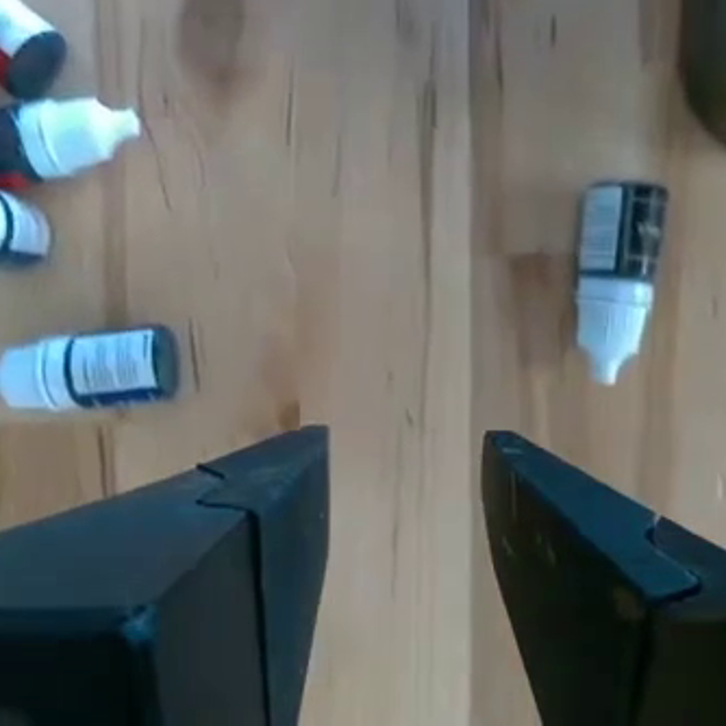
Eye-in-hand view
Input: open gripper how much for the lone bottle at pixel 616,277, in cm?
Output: I'd put it at 1.7 cm.
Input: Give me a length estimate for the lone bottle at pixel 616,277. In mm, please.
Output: Probably 49 mm.
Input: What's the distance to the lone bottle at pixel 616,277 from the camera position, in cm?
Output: I'd estimate 16.7 cm.
